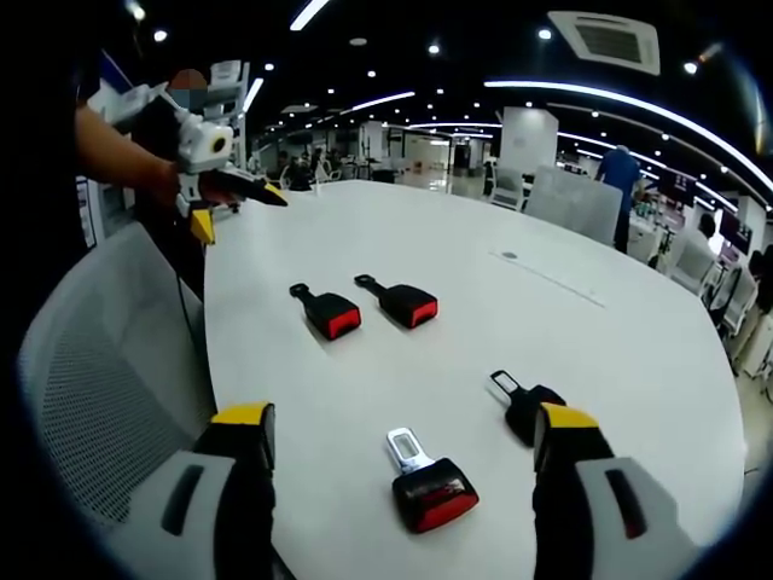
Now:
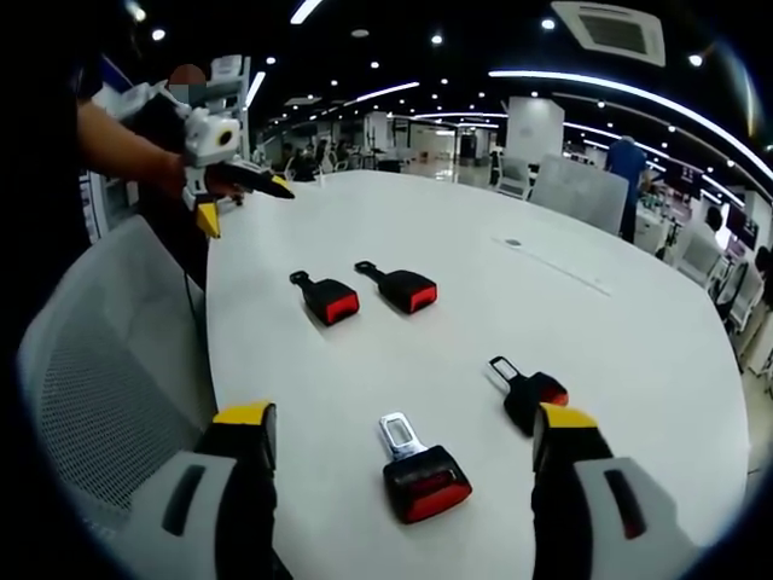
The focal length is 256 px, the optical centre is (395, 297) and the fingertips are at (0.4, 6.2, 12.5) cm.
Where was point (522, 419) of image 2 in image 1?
[523, 431]
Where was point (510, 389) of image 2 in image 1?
[511, 402]
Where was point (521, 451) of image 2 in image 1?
[522, 460]
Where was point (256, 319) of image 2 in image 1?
[256, 331]
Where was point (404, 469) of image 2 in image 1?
[413, 482]
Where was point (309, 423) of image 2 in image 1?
[314, 437]
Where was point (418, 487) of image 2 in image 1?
[427, 499]
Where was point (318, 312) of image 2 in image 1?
[320, 326]
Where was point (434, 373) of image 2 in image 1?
[436, 387]
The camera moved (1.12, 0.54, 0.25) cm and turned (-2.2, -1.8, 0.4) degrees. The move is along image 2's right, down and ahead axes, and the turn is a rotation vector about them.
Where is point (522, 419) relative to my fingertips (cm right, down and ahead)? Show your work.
In image 1: (523, 431)
Lens distortion: too large to triangulate
Depth ≈ 17.6 cm
Right of the camera ≈ 10.6 cm
Down from the camera ≈ 10.2 cm
From the fingertips = (right, down, depth) − fingertips = (10.6, 10.2, 17.6) − (0.4, 6.2, 12.5) = (10.2, 4.0, 5.1) cm
Would the fingertips close on that exact spot? no
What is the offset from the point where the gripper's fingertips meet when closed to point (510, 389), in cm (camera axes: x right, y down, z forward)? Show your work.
In image 1: (511, 402)
Lens distortion: too large to triangulate
Depth ≈ 19.9 cm
Right of the camera ≈ 10.1 cm
Down from the camera ≈ 8.2 cm
From the fingertips = (right, down, depth) − fingertips = (10.1, 8.2, 19.9) − (0.4, 6.2, 12.5) = (9.7, 2.0, 7.4) cm
Would the fingertips close on that exact spot? no
